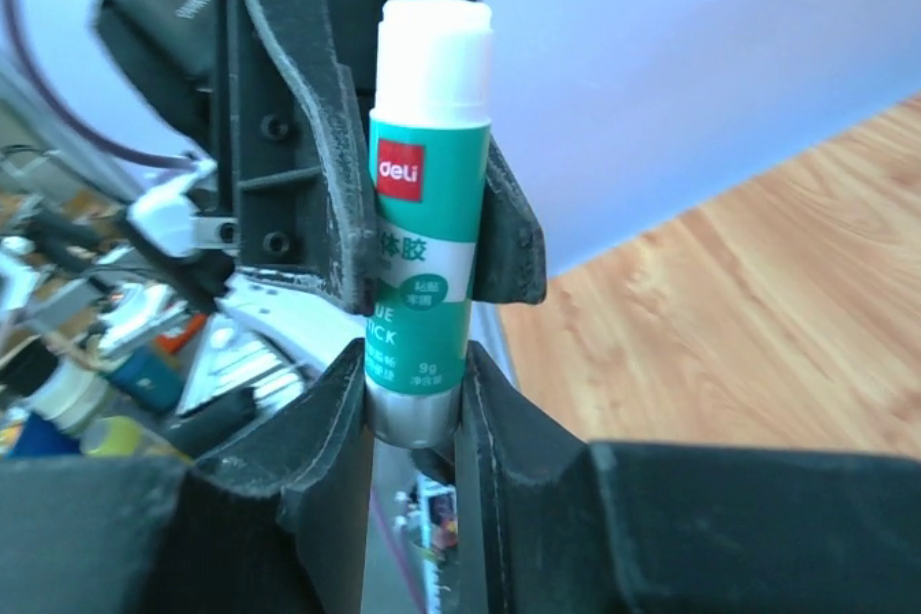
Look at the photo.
### Q: how far are the fingertips from the green glue stick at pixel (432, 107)?
[A] 161 mm [B] 76 mm
[B]

### Work out how far the gripper fingertips are from the small white cap at pixel (436, 32).
[A] 187 mm [B] 85 mm [C] 126 mm [D] 58 mm
[B]

